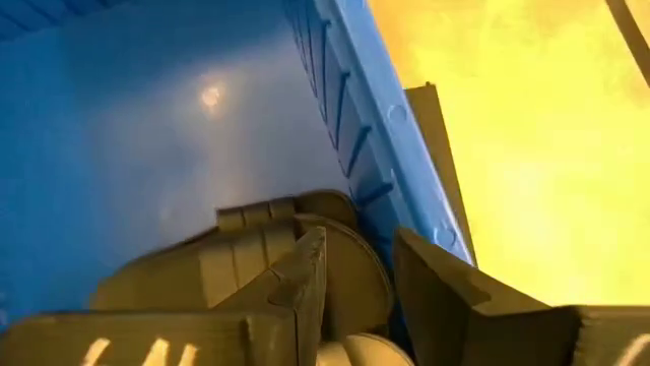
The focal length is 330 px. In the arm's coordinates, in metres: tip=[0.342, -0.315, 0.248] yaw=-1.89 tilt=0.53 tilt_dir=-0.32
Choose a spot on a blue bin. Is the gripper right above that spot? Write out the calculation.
Blue bin: pixel (168, 125)
Going straight down, the gripper lands at: (345, 240)
Gap right in the picture ≈ -0.193 m
Gap up in the picture ≈ 0.124 m
Picture right, in the arm's axes = (cos(yaw), sin(yaw)) = (cos(-1.89), sin(-1.89)) = (-0.314, -0.949)
Picture up, in the arm's axes = (-sin(yaw), cos(yaw)) = (0.949, -0.314)
Move = gap right × picture right + gap up × picture up = -0.193 × (-0.314, -0.949) + 0.124 × (0.949, -0.314) = (0.178, 0.144) m
Target = tip + move = (0.342, -0.315) + (0.178, 0.144) = (0.520, -0.171) m
Distance to move = √(0.178² + 0.144²) = 0.229 m
Lined up (within 0.02 m)? 0.229 ≥ 0.02, so no
